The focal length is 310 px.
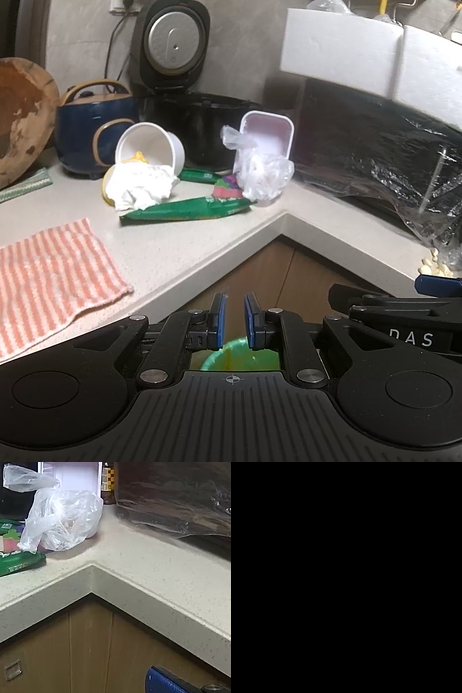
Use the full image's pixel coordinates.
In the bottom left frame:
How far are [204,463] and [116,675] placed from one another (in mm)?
406

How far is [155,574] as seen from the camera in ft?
1.54

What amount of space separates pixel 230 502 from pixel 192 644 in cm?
22.1

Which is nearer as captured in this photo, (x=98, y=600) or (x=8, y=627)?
(x=8, y=627)

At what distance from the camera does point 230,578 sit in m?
0.47

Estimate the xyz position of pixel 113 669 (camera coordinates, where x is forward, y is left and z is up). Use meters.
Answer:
(0.578, 0.000, -0.172)

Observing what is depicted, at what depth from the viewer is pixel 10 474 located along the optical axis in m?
0.49

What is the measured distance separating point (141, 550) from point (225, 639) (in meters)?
0.22

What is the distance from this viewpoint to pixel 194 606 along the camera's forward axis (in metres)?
0.41

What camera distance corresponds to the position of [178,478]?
50.1cm

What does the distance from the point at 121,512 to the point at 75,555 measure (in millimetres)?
190

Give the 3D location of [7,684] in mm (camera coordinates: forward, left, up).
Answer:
(468, 170, -175)

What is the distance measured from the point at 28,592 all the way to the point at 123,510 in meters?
0.30

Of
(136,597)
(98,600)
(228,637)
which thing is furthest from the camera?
(98,600)

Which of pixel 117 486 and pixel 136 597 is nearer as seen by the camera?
pixel 136 597

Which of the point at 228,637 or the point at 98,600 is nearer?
the point at 228,637

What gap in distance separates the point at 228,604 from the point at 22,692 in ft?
1.21

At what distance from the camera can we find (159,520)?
21.88 inches

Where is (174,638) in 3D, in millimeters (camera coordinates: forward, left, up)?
(426, -84, -82)

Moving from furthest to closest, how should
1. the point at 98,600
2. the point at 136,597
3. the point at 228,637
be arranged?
the point at 98,600 → the point at 136,597 → the point at 228,637

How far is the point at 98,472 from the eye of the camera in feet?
1.78

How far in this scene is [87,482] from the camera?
22.10 inches

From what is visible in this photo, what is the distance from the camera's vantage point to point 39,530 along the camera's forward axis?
1.540 feet
